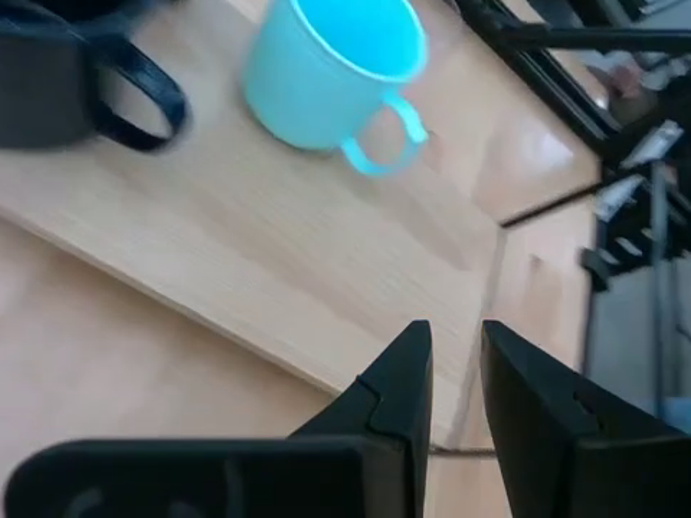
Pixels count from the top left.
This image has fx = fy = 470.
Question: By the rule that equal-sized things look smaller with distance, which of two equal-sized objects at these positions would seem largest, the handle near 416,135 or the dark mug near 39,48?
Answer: the dark mug

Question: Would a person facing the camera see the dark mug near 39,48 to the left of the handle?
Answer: no

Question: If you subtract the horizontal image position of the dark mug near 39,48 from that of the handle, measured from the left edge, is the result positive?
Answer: yes

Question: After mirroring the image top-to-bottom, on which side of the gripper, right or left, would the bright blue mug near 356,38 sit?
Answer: left

